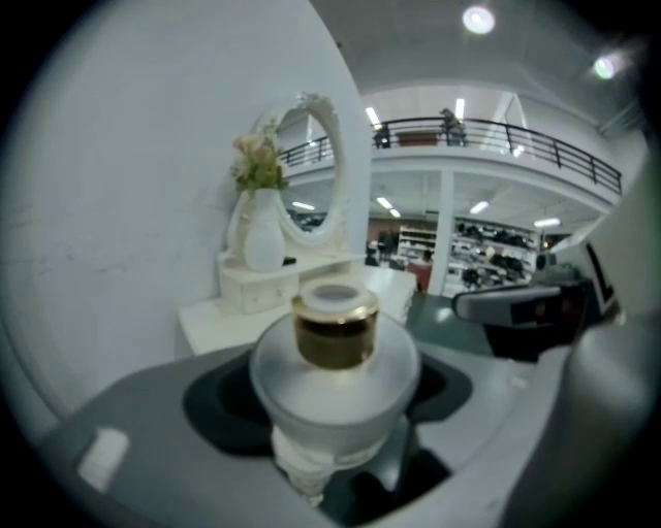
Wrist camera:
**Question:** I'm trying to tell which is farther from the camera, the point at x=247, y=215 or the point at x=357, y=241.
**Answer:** The point at x=357, y=241

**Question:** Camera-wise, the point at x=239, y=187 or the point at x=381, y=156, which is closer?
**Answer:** The point at x=239, y=187

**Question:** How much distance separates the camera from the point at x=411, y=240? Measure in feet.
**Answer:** 15.3 ft

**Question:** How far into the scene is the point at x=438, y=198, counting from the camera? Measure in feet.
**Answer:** 11.8 ft

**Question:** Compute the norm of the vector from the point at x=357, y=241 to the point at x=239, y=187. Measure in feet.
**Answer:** 3.3 ft

